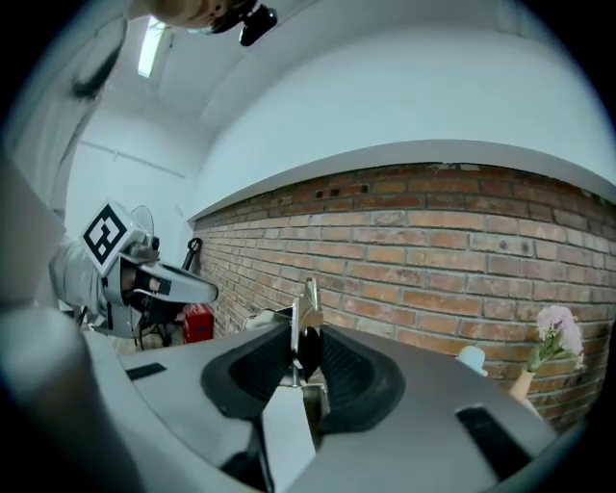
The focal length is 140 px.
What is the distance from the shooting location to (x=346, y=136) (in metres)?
0.39

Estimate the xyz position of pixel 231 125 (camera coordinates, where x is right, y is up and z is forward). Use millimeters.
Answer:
(-976, 1608, 1408)

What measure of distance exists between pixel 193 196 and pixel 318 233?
2.27 m

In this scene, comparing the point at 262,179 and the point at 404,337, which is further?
the point at 262,179

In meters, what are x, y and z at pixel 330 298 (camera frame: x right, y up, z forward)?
(0.081, -0.166, 0.490)

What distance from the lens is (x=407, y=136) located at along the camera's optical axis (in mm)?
274

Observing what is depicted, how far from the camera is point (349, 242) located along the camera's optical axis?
485mm

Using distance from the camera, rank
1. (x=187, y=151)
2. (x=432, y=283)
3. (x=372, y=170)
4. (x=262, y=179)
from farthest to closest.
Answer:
(x=187, y=151)
(x=262, y=179)
(x=372, y=170)
(x=432, y=283)

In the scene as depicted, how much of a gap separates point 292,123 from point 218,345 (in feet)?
2.76

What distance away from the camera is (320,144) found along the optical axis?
44.3 cm

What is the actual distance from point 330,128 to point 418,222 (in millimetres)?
432

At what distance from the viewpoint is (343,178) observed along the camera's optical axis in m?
0.54

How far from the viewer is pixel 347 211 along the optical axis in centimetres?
50.6

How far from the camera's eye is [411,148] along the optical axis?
0.30 m

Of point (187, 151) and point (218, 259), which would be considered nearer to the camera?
point (218, 259)

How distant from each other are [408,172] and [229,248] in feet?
3.71

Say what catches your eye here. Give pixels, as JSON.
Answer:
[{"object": "clip", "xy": [305, 319]}]

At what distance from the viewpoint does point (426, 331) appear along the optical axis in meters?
0.30
